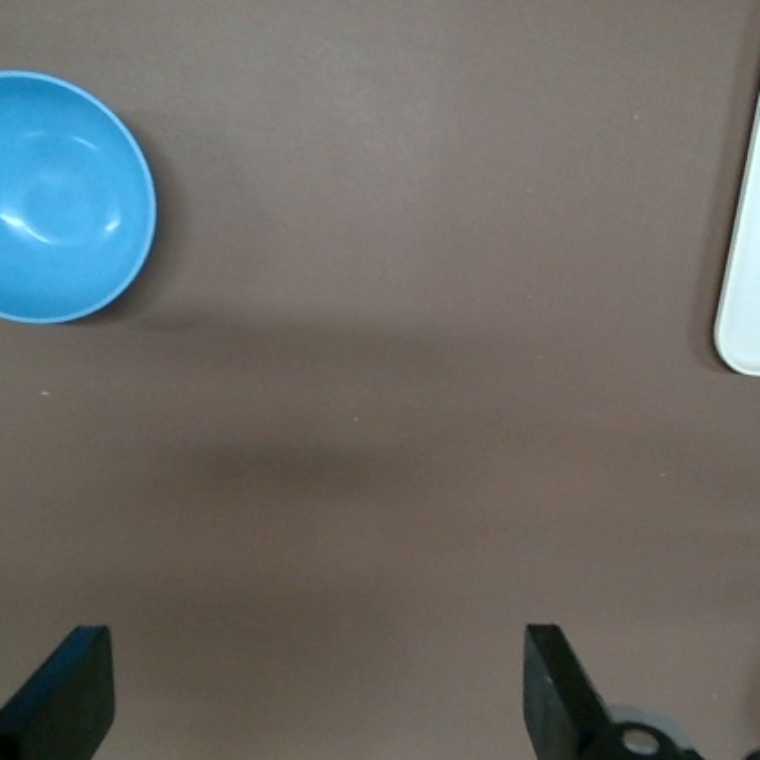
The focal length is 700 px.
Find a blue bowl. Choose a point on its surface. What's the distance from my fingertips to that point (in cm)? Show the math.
Where the fingertips would meet: at (320, 639), depth: about 16.4 cm
Blue bowl: at (24, 179), depth: about 41.0 cm
Forward = object depth - fingertip depth = 41.0 - 16.4 = 24.6 cm
Right of the fingertips: about -19.1 cm
Down from the fingertips: about -17.9 cm
Total distance = sqrt(forward^2 + right^2 + down^2) = sqrt(24.6^2 + (-19.1)^2 + (-17.9)^2) = 35.9 cm
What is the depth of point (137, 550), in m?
0.49
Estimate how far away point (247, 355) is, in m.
0.47
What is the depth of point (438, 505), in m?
0.51
